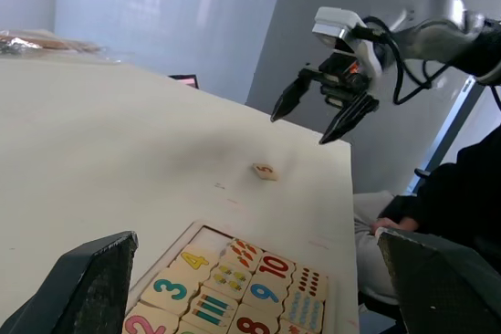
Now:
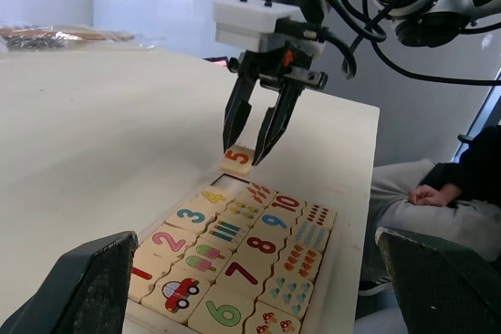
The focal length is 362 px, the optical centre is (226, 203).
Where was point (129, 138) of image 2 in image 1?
[94, 176]
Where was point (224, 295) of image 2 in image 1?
out of view
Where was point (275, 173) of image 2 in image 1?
[258, 225]
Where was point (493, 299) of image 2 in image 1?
on the gripper
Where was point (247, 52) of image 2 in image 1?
moved
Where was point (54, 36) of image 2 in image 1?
[9, 43]
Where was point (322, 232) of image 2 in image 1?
[316, 305]
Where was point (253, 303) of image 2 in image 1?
out of view
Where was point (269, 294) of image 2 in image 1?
out of view
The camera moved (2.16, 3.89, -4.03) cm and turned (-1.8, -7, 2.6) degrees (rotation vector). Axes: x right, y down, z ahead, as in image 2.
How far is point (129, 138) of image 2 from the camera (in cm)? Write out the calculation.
Match in image 1: (94, 176)
Lens distortion: small
With the camera's turn undone = (94, 176) rotated by (1.8, 7, -2.6) degrees = (141, 171)
Disparity in y = 171 − 138 = 33 px
Pixels from centre = 171 − 203 = -32 px
Depth = (focal length × move down − pixels from centre × move ahead) / disparity = (362 × 3.89 − (-32) × (-4.03)) / 33 = (1408.18 − 128.96) / 33 = 1279.22 / 33 = 38.8 cm
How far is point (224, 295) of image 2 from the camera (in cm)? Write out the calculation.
Match in image 1: out of view, so can't triangulate
Estimated depth ≈ 21.2 cm
